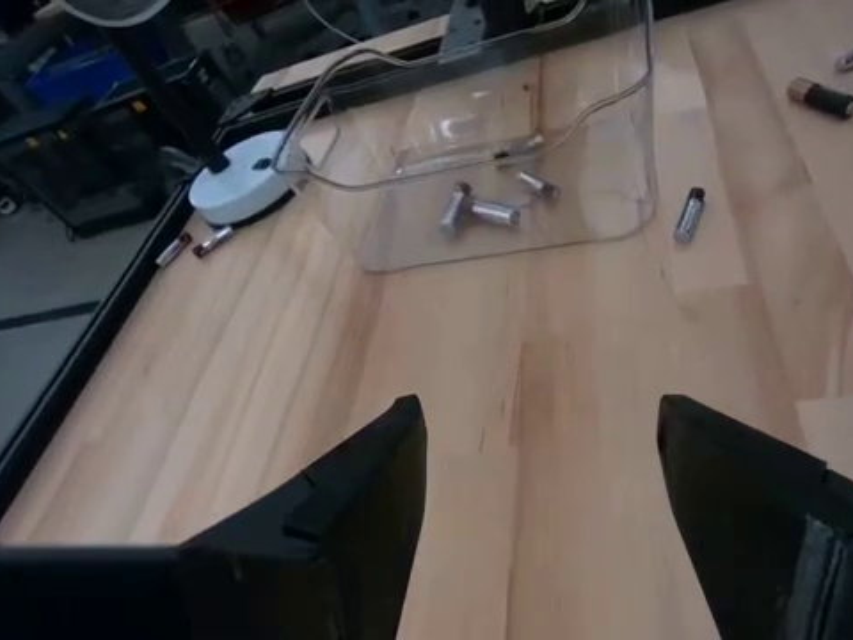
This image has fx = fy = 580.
(1) After a left-right flip of the picture, where would the small silver battery seen at (693, 207) sit relative to the dark Duracell battery seen at (827, 100): left or right?
Solution: right
(2) If the small silver battery seen at (693, 207) were nudged slightly to the left in the image, would the gap between it and the dark Duracell battery seen at (827, 100) in the photo shrink?
Solution: no
(3) With y pointing up, when moving the mouse from the dark Duracell battery seen at (827, 100) to the small silver battery seen at (693, 207), is the vertical offset positive or negative?
Solution: negative
(4) In top-left-origin pixel coordinates, would checking whether the y of the small silver battery seen at (693, 207) exceeds the y of the dark Duracell battery seen at (827, 100) return true?
Solution: yes
